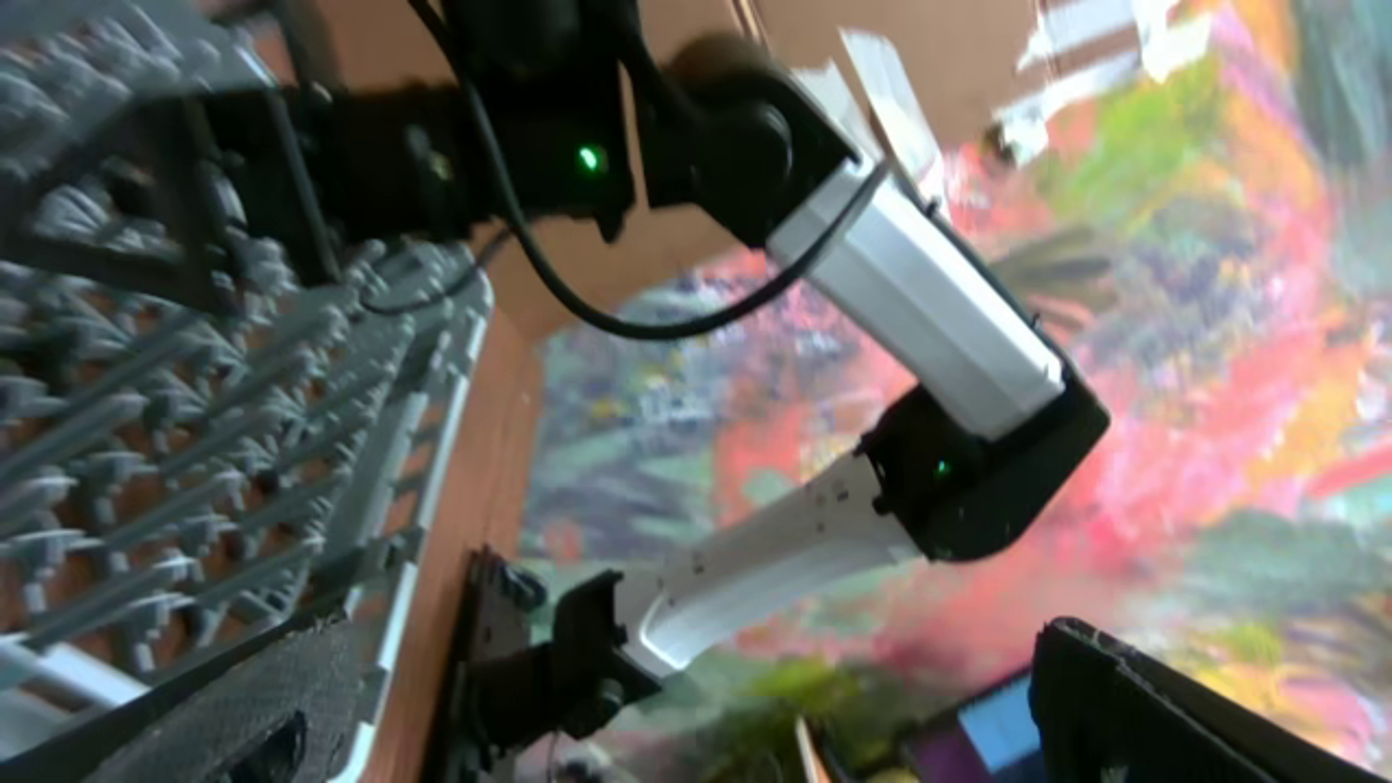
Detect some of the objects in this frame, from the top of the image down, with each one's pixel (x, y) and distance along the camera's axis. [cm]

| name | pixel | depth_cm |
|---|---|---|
| colorful tapestry | [1210, 244] | 100.5 |
| gray dish rack | [179, 486] | 37.9 |

